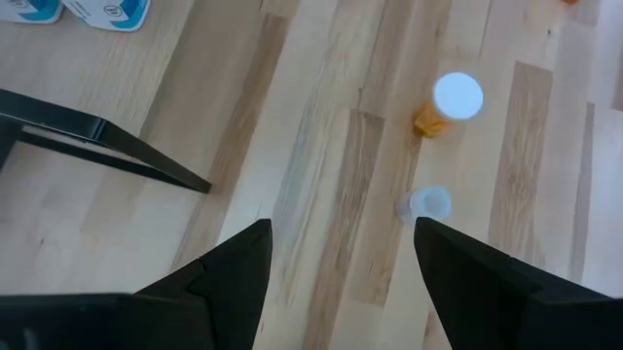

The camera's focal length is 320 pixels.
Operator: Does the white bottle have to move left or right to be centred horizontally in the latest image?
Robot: Right
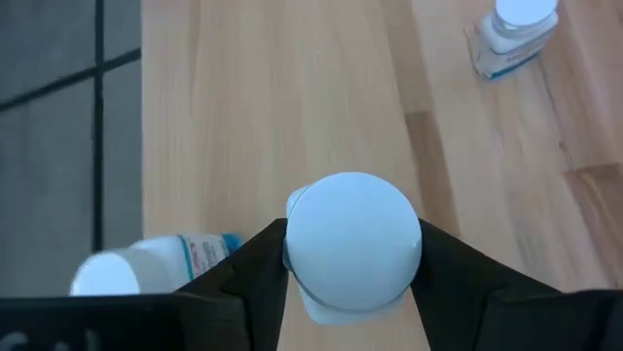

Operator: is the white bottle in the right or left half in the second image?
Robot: Right
